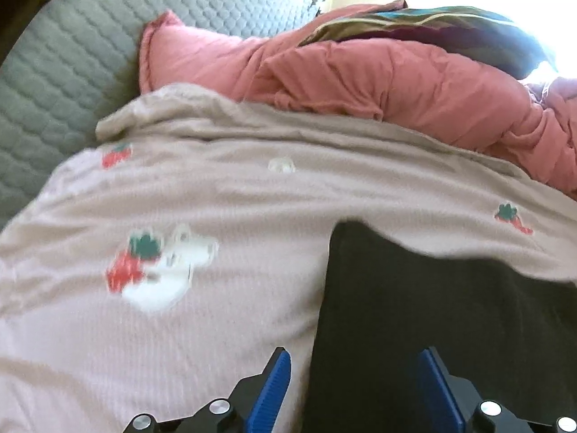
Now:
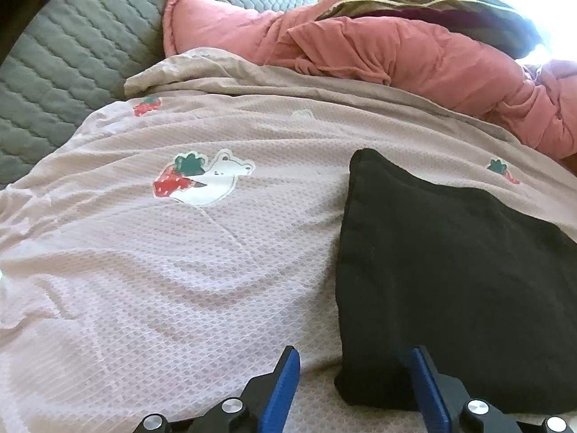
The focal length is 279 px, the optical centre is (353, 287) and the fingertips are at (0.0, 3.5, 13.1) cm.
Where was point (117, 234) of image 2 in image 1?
[71, 343]
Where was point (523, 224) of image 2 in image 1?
[538, 296]
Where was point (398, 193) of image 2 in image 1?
[388, 279]
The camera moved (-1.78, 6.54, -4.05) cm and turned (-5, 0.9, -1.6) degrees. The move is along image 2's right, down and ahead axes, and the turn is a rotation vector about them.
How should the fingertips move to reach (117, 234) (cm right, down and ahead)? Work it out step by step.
In image 1: (71, 343)
Lens distortion: too large to triangulate
Depth by eye: about 15.7 cm
Right of the camera: about -18.6 cm
Down from the camera: about -4.1 cm
From the fingertips = (right, down, depth) - fingertips = (-18.6, -4.1, 15.7) - (0.0, 3.5, 13.1) = (-18.6, -7.6, 2.6) cm
Between the fingers? no
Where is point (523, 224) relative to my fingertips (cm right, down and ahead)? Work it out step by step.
In image 1: (538, 296)
Lens distortion: too large to triangulate
Depth by eye: about 26.8 cm
Right of the camera: about 19.3 cm
Down from the camera: about -7.1 cm
From the fingertips = (right, down, depth) - fingertips = (19.3, -7.1, 26.8) - (0.0, 3.5, 13.1) = (19.3, -10.6, 13.7) cm
Between the fingers? no
